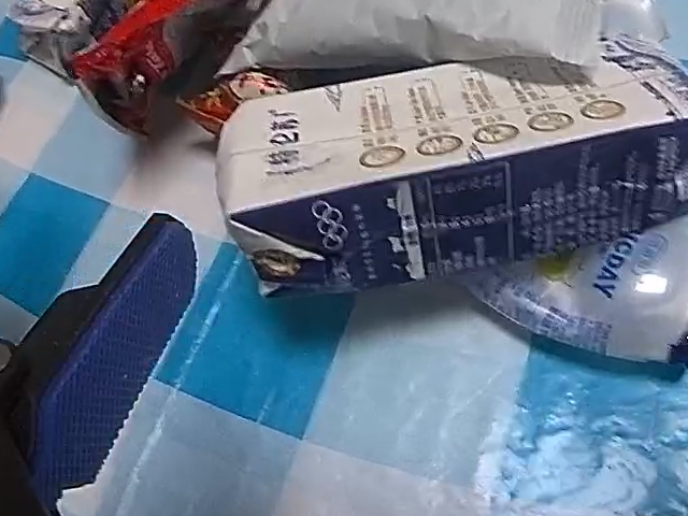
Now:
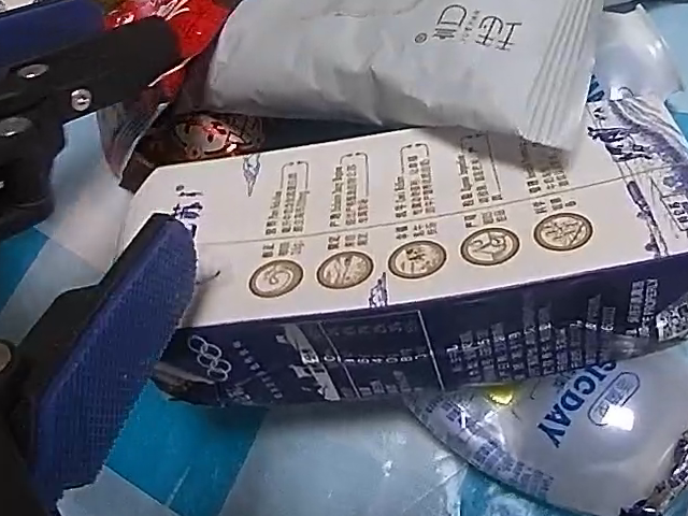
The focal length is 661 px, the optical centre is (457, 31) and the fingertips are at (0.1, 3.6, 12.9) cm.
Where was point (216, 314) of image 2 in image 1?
[336, 182]
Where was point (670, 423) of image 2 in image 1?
out of view
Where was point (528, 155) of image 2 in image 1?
[560, 72]
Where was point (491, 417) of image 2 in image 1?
[550, 290]
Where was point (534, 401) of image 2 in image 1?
[584, 270]
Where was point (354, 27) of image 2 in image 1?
out of view
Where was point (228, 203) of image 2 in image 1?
[321, 117]
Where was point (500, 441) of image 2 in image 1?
[560, 307]
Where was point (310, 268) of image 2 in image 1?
[409, 147]
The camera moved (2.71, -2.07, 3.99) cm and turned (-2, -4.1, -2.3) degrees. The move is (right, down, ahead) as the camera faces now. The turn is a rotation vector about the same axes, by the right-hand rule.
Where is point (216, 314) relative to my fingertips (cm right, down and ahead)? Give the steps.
Same point in image 1: (336, 182)
Lens distortion: too large to triangulate
Depth by eye: about 11.1 cm
Right of the camera: about -4.6 cm
Down from the camera: about 5.4 cm
Offset = (right, down, depth) - fingertips = (-4.6, 5.4, 11.1) - (0.1, 3.6, 12.9) = (-4.7, 1.8, -1.8) cm
Between the fingers? maybe
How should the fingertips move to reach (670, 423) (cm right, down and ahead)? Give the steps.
Same point in image 1: out of view, so can't triangulate
Depth by eye: about 11.7 cm
Right of the camera: about 4.5 cm
Down from the camera: about 8.3 cm
Offset = (right, down, depth) - fingertips = (4.5, 8.3, 11.7) - (0.1, 3.6, 12.9) = (4.4, 4.7, -1.2) cm
Between the fingers? no
